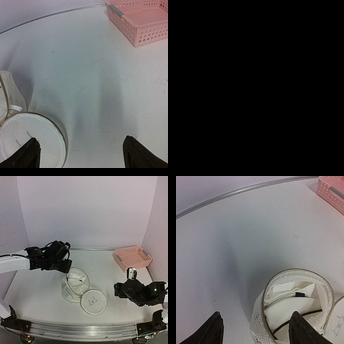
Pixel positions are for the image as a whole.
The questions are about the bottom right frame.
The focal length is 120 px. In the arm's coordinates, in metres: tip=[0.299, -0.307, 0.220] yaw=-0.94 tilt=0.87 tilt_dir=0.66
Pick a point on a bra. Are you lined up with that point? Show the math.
Bra: at (290, 309)
Spot straight below the gripper: (258, 315)
Error right in the image ≈ 0.059 m
Error up in the image ≈ 0.004 m
Image right, in the arm's axes = (cos(yaw), sin(yaw)) = (cos(-0.94), sin(-0.94)) = (0.590, -0.808)
Image up, in the arm's axes = (-sin(yaw), cos(yaw)) = (0.808, 0.590)
Move = error right × image right + error up × image up = 0.059 × (0.590, -0.808) + 0.004 × (0.808, 0.590) = (0.038, -0.045) m
Goal = tip + move = (0.299, -0.307) + (0.038, -0.045) = (0.337, -0.352) m
Distance to move = √(0.038² + (-0.045)²) = 0.059 m
Lined up (within 0.02 m)? 0.059 ≥ 0.02, so no
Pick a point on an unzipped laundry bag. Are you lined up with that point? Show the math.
Unzipped laundry bag: at (325, 293)
Spot straight below the gripper: (258, 315)
Error right in the image ≈ 0.123 m
Error up in the image ≈ 0.028 m
Image right, in the arm's axes = (cos(yaw), sin(yaw)) = (cos(-0.94), sin(-0.94)) = (0.590, -0.808)
Image up, in the arm's axes = (-sin(yaw), cos(yaw)) = (0.808, 0.590)
Move = error right × image right + error up × image up = 0.123 × (0.590, -0.808) + 0.028 × (0.808, 0.590) = (0.095, -0.083) m
Goal = tip + move = (0.299, -0.307) + (0.095, -0.083) = (0.394, -0.390) m
Distance to move = √(0.095² + (-0.083)²) = 0.126 m
Lined up (within 0.02 m)? 0.126 ≥ 0.02, so no
